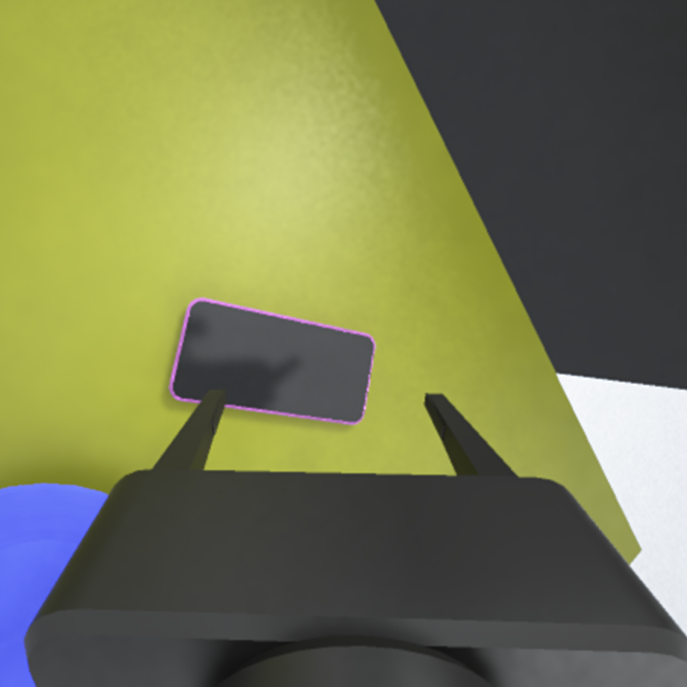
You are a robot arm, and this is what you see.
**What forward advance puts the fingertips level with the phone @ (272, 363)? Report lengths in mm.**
About 81mm

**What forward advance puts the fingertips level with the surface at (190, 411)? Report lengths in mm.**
About 59mm

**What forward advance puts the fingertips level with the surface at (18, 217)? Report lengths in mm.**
About 79mm

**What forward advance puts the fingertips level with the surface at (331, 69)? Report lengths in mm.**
About 199mm

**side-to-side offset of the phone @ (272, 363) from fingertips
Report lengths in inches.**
Left: 1.3in

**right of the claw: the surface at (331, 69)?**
Yep

